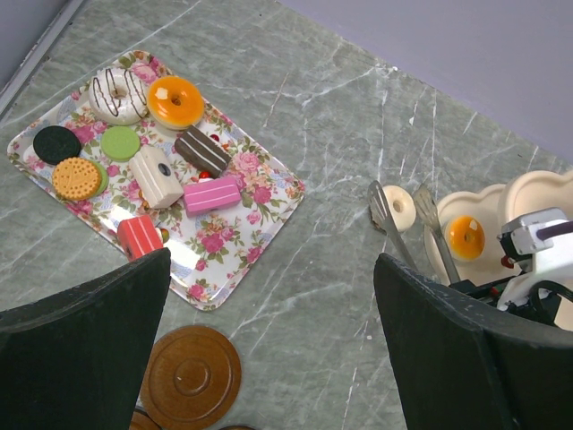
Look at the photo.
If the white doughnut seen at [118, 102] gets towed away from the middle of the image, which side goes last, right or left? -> right
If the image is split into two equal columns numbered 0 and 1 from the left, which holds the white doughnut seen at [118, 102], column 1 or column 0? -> column 0
